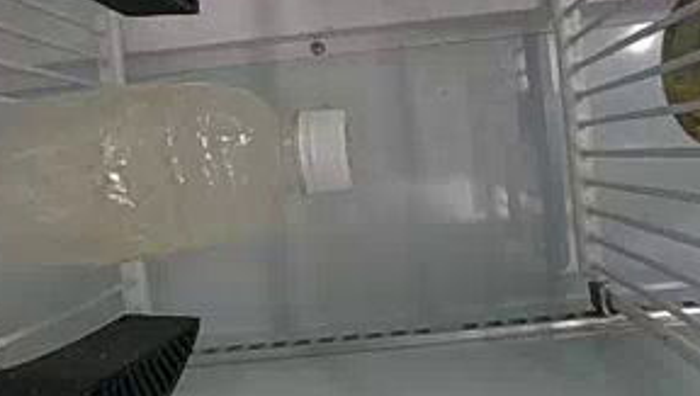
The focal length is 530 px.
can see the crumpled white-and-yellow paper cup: False
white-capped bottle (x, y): (134,171)
